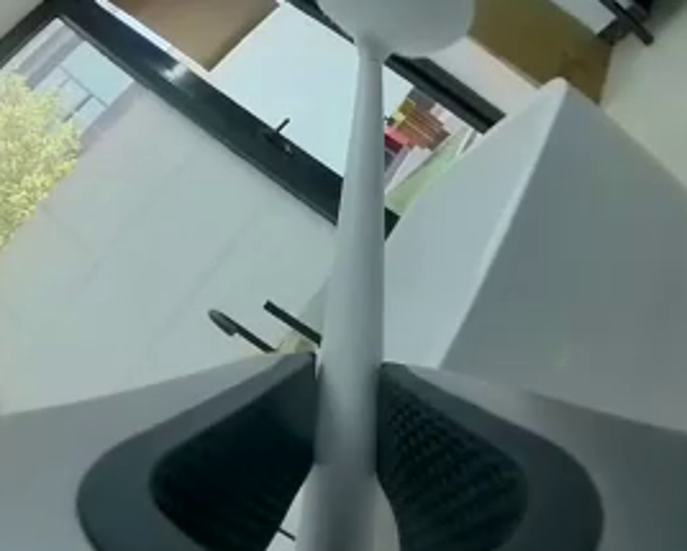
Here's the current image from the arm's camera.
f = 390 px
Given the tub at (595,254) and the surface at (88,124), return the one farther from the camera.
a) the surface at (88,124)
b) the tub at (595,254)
a
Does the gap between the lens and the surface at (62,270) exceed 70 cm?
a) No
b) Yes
b
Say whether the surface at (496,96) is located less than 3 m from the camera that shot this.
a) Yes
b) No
a
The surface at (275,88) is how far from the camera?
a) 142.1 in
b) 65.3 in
b
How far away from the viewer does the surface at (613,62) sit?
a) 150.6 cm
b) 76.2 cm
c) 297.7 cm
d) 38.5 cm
a
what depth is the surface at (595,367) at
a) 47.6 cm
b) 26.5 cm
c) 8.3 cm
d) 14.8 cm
a
